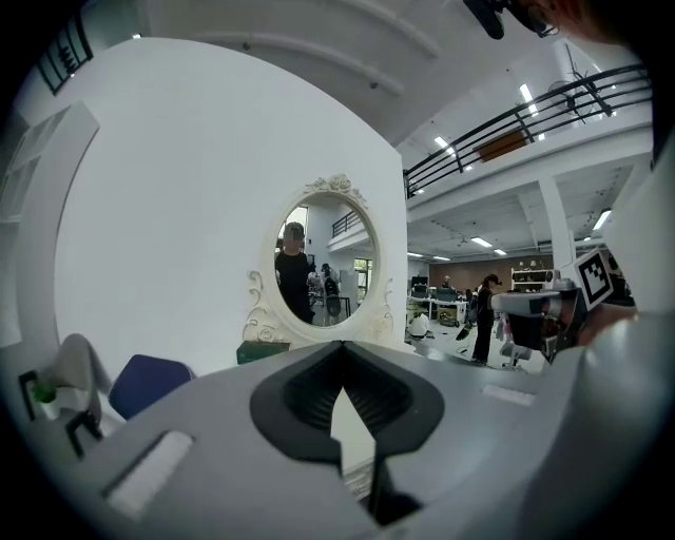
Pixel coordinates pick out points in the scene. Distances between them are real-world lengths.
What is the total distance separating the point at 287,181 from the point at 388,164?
2.107 ft

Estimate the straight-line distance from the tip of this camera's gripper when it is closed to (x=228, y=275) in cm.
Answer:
52.4

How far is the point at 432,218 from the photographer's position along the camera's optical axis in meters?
2.788

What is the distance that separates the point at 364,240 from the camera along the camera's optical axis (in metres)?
0.708

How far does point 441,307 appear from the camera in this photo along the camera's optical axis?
192.06 inches

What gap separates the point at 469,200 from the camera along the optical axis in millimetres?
1839

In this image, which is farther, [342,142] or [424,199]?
[424,199]

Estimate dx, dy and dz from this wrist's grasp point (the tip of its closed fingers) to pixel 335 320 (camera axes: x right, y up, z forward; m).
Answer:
(-0.017, -0.157, 0.518)

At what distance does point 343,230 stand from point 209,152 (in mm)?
648

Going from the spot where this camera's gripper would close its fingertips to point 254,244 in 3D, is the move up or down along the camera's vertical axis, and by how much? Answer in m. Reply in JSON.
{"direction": "up", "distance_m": 0.137}

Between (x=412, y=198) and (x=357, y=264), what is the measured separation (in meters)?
2.848

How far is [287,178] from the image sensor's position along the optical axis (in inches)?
22.03

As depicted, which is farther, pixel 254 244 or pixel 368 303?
pixel 368 303

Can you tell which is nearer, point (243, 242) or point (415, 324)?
point (243, 242)

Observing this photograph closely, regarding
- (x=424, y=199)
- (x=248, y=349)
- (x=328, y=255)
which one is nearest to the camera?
(x=248, y=349)

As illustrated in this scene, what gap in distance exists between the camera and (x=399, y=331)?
0.782m

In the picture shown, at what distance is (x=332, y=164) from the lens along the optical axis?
64.3 centimetres

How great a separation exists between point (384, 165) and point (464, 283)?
19.294 feet

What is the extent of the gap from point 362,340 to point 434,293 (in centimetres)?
562.9

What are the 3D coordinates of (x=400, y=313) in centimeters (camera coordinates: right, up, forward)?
(32.6, -24.0, 78.9)

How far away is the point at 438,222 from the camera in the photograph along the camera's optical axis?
3.163m

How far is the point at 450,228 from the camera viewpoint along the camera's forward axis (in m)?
3.465

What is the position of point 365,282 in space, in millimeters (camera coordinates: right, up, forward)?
(121, -62, 701)

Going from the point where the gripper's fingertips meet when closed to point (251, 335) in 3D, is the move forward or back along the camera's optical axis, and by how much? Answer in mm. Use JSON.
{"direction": "forward", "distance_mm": 373}

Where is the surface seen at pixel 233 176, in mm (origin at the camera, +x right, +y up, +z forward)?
(-389, 342, 482)

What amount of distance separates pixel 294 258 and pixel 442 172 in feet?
11.102

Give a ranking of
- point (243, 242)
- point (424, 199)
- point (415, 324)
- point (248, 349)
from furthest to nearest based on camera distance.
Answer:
point (415, 324) > point (424, 199) > point (243, 242) > point (248, 349)
